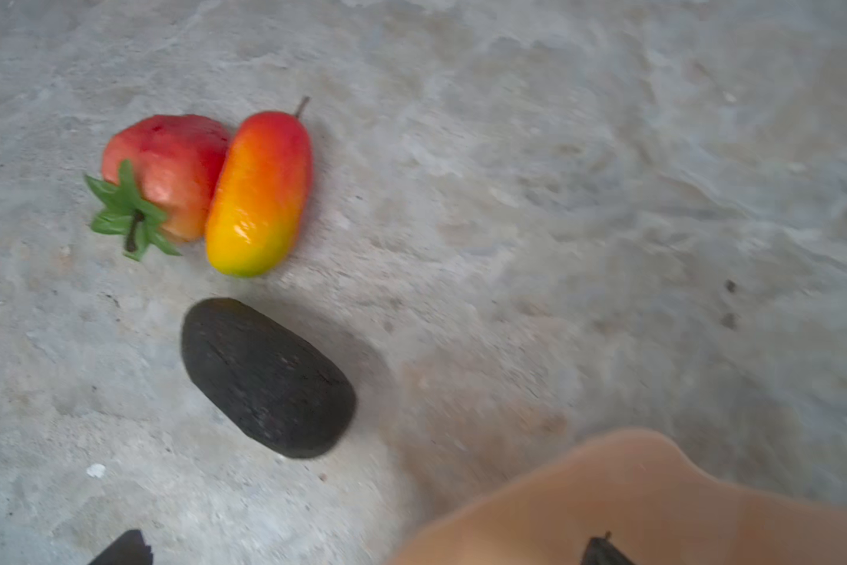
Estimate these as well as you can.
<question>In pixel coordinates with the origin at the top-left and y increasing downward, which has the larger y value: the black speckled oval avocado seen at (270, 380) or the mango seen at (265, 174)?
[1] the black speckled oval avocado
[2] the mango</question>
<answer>1</answer>
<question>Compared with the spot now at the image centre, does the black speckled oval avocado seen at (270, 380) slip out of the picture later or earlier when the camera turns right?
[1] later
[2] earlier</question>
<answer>2</answer>
